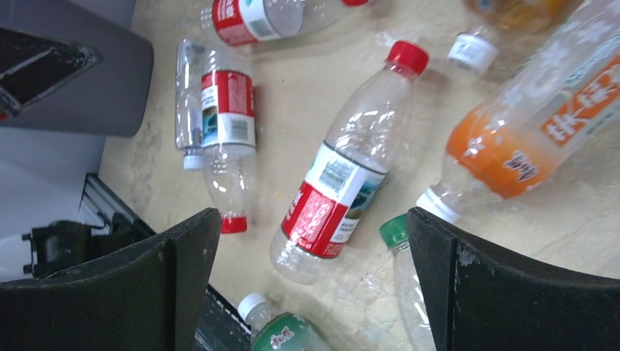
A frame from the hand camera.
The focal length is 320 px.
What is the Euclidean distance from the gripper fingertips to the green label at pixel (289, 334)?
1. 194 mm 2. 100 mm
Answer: 1
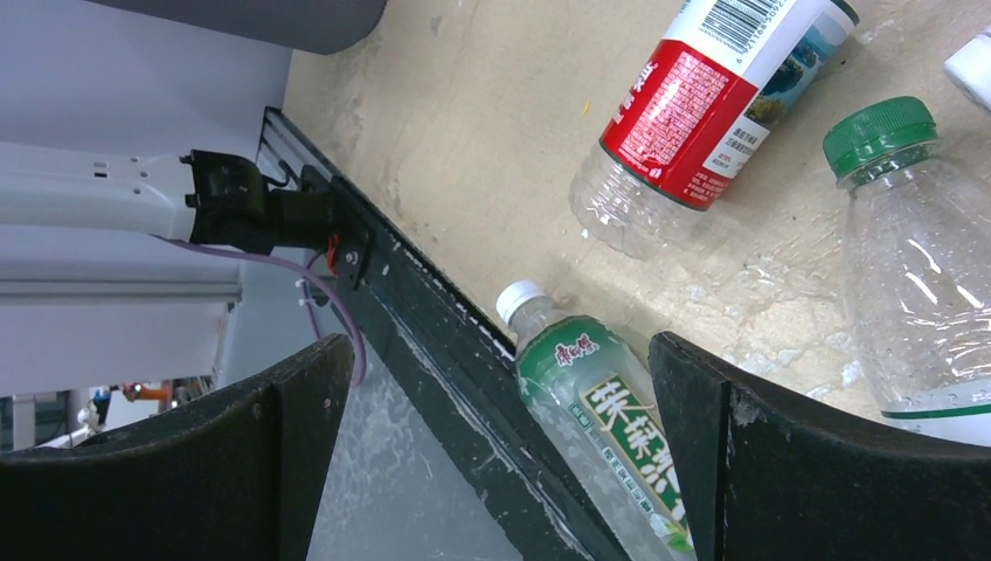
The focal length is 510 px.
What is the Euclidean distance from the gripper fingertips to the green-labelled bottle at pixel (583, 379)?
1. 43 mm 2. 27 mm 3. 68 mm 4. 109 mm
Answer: 4
